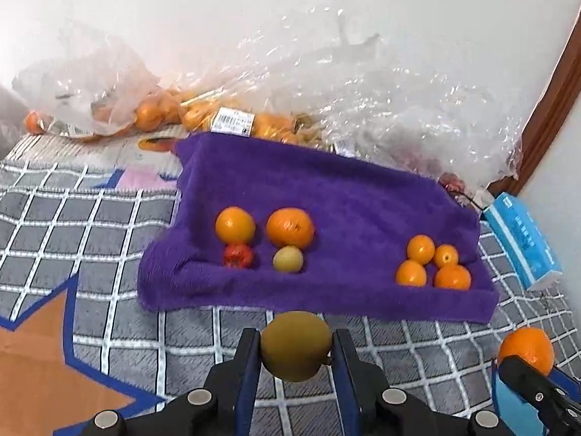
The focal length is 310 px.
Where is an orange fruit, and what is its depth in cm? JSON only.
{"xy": [233, 223], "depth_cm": 25.2}
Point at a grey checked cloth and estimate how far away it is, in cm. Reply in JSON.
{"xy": [28, 225], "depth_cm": 21.5}
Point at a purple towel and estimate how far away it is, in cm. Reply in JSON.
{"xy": [366, 210], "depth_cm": 36.4}
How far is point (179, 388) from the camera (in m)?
0.18
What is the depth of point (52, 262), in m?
0.20
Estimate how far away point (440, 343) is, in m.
0.27
